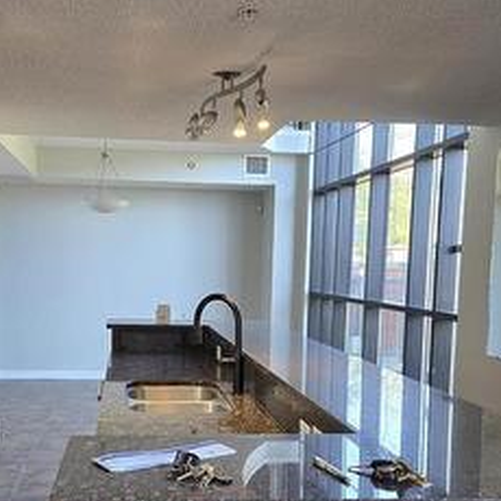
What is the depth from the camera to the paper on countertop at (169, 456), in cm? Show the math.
Opposite edges: (95, 465), (235, 450)
Actual size across the line of sight ≈ 28.9 cm
Size in the image = √((235 - 95)² + (465 - 450)²) = 141 px
Focal length ≈ 720 px
Distance from the camera = focal length · actual size / size in the image = 720 · 28.9 / 141 = 147.6 cm
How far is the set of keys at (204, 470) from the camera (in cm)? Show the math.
Opposite edges: (169, 472), (233, 480)
Actual size across the line of sight ≈ 12.2 cm
Size in the image = √((233 - 169)² + (480 - 472)²) = 64 px
Distance from the camera = focal length · actual size / size in the image = 720 · 12.2 / 64 = 137.2 cm
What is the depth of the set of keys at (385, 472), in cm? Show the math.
Opposite edges: (349, 468), (430, 485)
Actual size across the line of sight ≈ 15.8 cm
Size in the image = √((430 - 349)² + (485 - 468)²) = 83 px
Distance from the camera = focal length · actual size / size in the image = 720 · 15.8 / 83 = 137.1 cm
